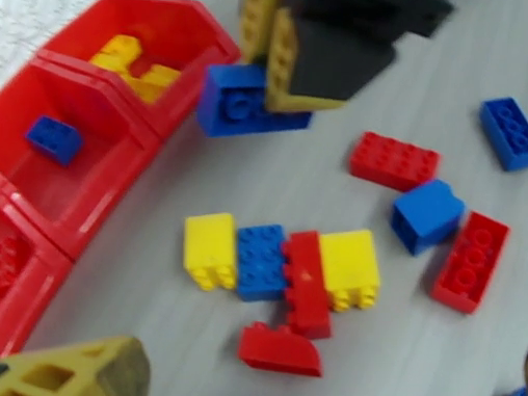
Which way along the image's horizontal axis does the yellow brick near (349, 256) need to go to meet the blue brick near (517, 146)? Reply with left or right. Right.
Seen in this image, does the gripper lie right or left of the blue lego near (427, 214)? Left.
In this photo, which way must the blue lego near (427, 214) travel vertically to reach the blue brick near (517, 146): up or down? Up.
